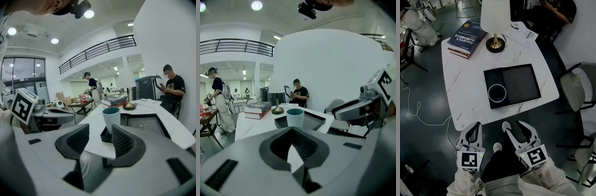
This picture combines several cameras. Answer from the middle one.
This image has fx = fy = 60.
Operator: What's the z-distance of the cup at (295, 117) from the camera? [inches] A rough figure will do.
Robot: 8 inches
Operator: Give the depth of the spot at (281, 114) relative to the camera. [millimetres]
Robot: 534 millimetres
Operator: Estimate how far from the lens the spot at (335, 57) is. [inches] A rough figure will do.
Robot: 41 inches
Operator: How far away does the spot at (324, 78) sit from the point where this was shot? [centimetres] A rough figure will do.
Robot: 127 centimetres
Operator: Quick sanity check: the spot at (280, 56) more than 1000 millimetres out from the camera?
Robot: Yes
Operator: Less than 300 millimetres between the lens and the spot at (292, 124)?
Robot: Yes
